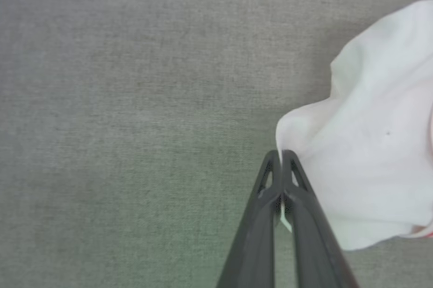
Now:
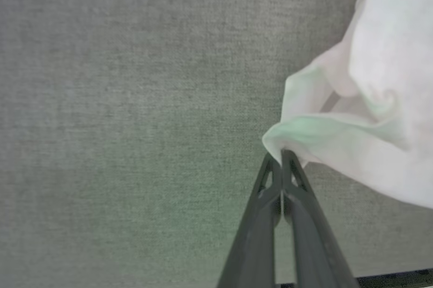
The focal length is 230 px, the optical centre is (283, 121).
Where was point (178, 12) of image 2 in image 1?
[162, 223]
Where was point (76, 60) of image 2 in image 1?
[78, 259]
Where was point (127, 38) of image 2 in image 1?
[120, 243]
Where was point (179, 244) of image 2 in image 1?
out of view
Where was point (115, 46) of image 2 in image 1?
[111, 249]
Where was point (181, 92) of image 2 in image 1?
[161, 283]
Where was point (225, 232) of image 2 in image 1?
out of view
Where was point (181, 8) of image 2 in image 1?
[165, 219]
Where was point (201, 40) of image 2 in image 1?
[179, 244]
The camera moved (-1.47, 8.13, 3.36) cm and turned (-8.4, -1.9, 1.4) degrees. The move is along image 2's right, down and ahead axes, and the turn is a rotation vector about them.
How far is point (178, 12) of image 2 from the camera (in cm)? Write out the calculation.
Same point in image 1: (162, 223)
Lens distortion: small
Without the rotation = (162, 223) rotated by (8.4, 1.9, -1.4) degrees = (179, 186)
Shift in y = 186 - 12 = 174 px
Pixels from centre = 186 - 121 = 65 px
Depth = (focal length * move down - pixels from centre * move ahead) / shift = (230 * 8.13 - 65 * 3.36) / 174 = (1869.9 - 218.4) / 174 = 1651.5 / 174 = 9.5 cm
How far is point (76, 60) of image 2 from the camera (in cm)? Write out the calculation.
Same point in image 1: (78, 259)
Lens distortion: too large to triangulate
Estimated depth ≈ 9.0 cm
